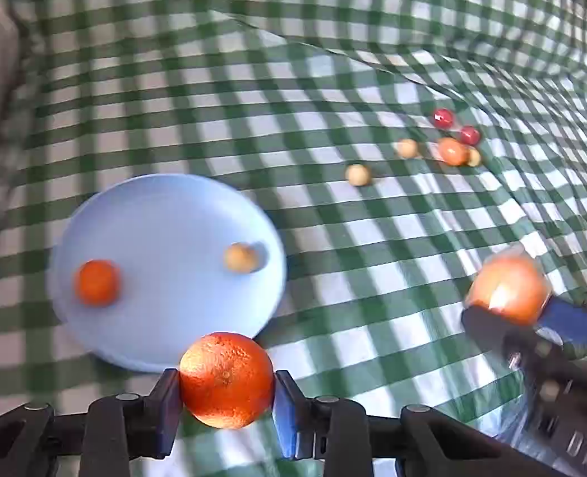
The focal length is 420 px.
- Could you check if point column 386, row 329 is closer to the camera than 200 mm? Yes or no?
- no
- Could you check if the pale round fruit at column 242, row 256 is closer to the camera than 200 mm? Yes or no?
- no
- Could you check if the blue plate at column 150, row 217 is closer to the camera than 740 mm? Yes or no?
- yes
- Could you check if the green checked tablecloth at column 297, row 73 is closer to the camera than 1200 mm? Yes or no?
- yes
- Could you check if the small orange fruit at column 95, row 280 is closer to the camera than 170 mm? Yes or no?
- no
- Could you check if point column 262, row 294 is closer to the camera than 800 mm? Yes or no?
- yes
